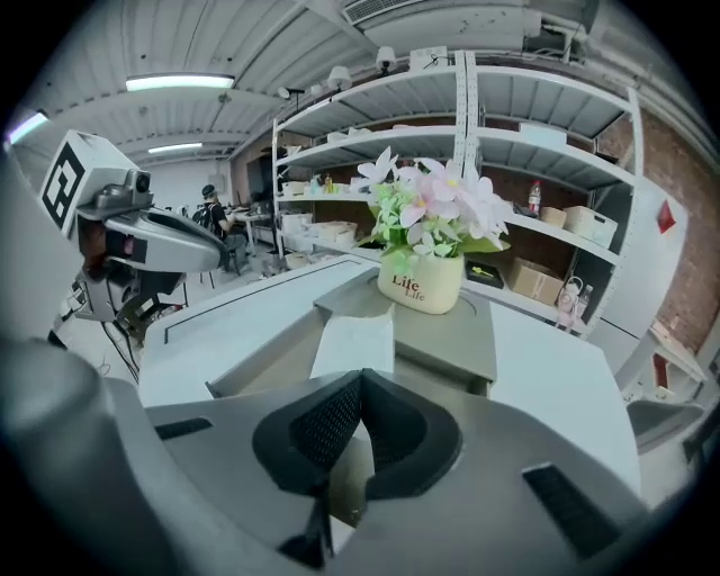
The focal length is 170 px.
Depth of the grey box located at column 253, row 362 from the viewer? Reply in plain English.
Maybe 0.16 m.
Compute the depth of the surface at column 320, row 289 in camera coordinates. Reply in plain English.
0.36 m or so.
So how far away from us is the surface at column 290, row 192 in this picture? Reply in plain English.
1.55 m or so.
Depth reading at the surface at column 307, row 222? Reply in plain English.
Its depth is about 1.79 m.
